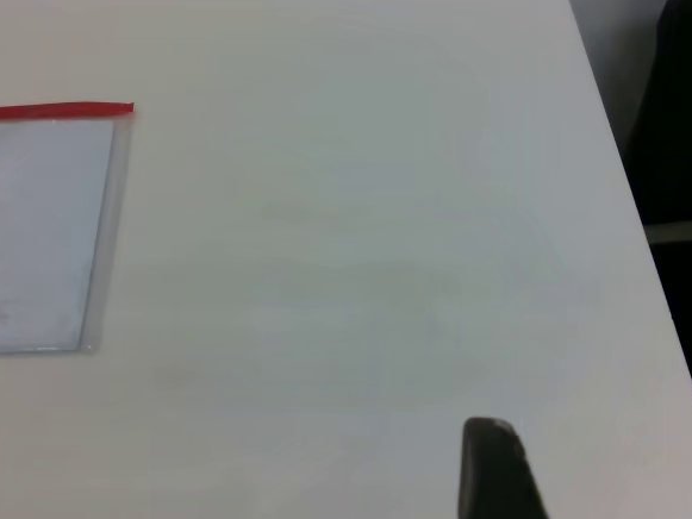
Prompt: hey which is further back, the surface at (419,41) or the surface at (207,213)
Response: The surface at (419,41).

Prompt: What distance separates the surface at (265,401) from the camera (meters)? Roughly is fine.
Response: 0.50 meters.

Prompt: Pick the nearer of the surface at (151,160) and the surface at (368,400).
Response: The surface at (368,400).

